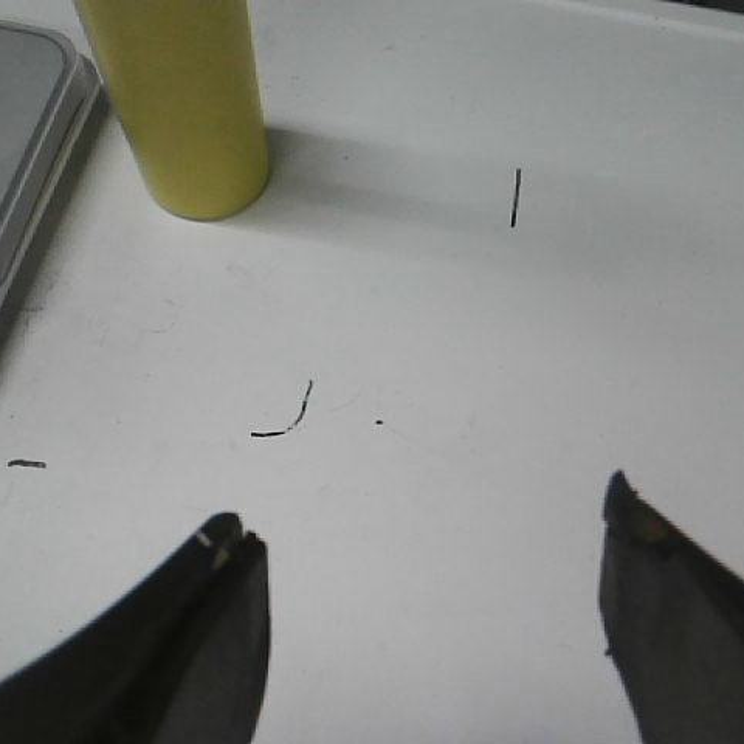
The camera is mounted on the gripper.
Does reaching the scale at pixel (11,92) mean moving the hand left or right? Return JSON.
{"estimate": "left"}
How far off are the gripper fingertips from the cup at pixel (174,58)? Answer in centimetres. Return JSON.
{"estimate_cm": 24.1}
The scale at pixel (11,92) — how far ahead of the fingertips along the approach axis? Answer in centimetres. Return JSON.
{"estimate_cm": 27.8}
